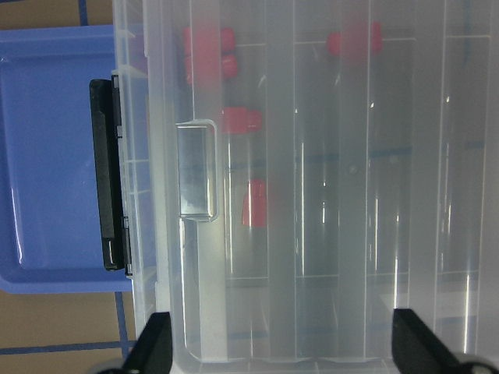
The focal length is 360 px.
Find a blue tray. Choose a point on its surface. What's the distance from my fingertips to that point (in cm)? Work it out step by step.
Where the fingertips would meet: pixel (279, 318), depth ~ 16.0 cm
Blue tray: pixel (46, 156), depth ~ 47.6 cm
Forward = object depth - fingertip depth = 47.6 - 16.0 = 31.6 cm
Right of the fingertips ~ -28.3 cm
Down from the fingertips ~ -10.0 cm
Total distance = sqrt(forward**2 + right**2 + down**2) = sqrt(31.6**2 + (-28.3)**2 + (-10.0)**2) = 43.6 cm
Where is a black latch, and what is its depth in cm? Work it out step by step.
Position in the image: (108, 174)
Edges: (103, 80), (117, 269)
Size in the image = sqrt((117 - 103)**2 + (269 - 80)**2) = 190 px
Real size ~ 17.1 cm
Depth = focal length * real size / size in the image = 360 * 17.1 / 190 = 32.4 cm
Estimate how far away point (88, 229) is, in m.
0.484
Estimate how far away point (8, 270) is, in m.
0.476
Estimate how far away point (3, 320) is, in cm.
50.3
